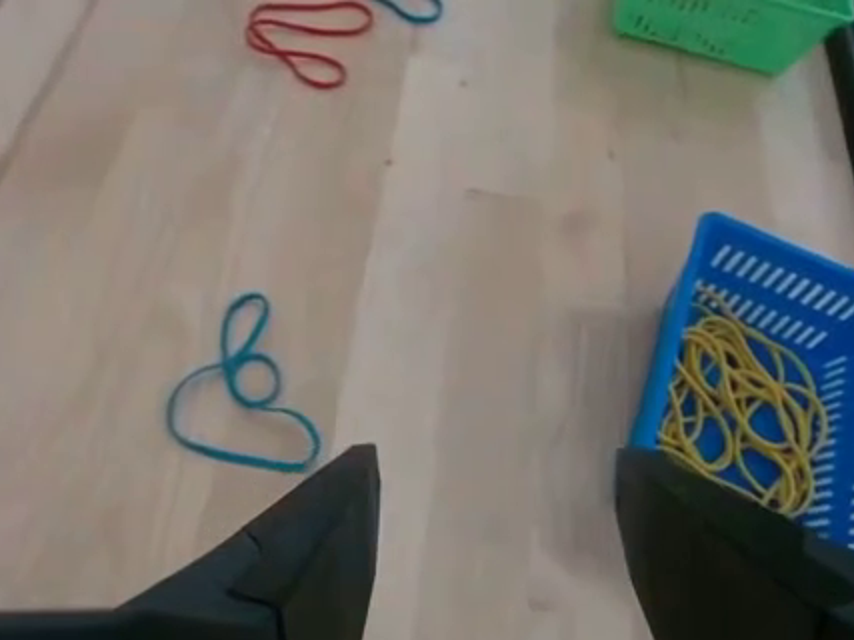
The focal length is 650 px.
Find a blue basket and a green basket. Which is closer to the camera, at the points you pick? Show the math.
Blue basket: at (839, 317), depth ≈ 32.6 cm
Green basket: at (755, 33), depth ≈ 42.2 cm
Depths: 32.6 < 42.2
Answer: blue basket
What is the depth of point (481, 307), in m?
0.335
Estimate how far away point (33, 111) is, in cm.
34.1
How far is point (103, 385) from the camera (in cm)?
28.6
